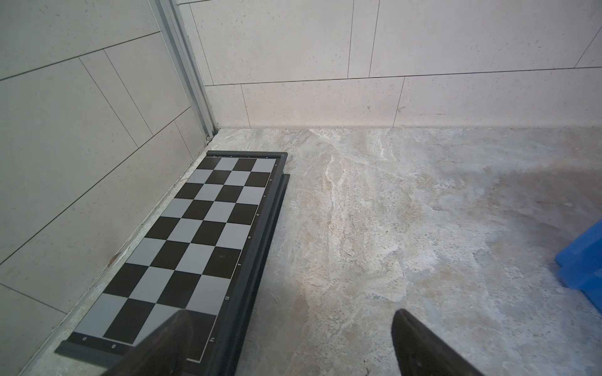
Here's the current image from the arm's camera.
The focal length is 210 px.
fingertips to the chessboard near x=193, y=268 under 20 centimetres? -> Yep
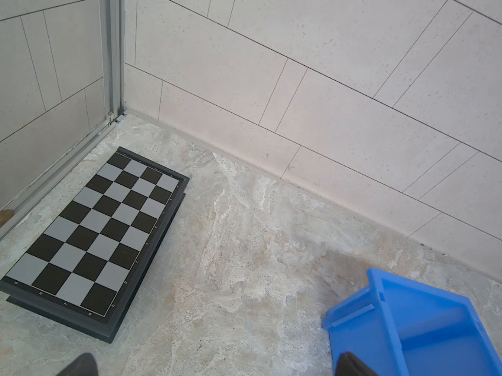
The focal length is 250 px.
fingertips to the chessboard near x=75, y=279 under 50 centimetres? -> Yep
